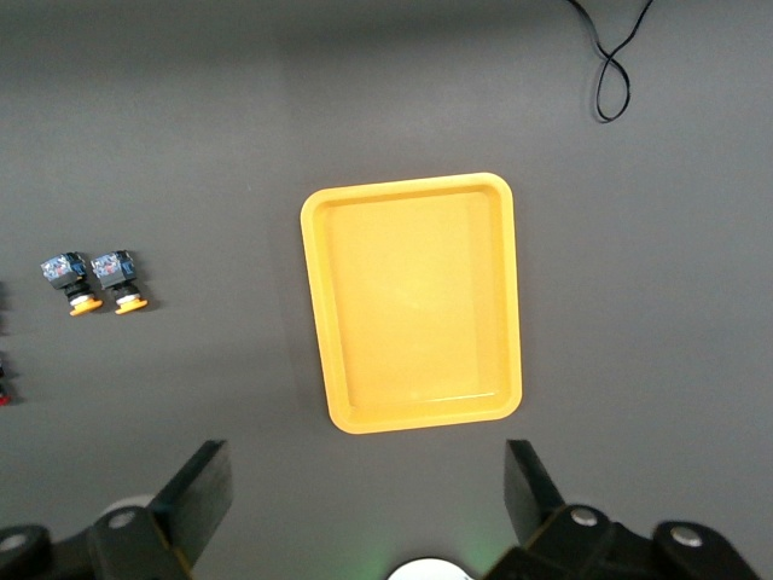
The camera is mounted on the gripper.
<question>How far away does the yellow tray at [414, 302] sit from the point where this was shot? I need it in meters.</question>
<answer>0.638</answer>
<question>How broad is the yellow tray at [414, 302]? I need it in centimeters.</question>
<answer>27.1</answer>
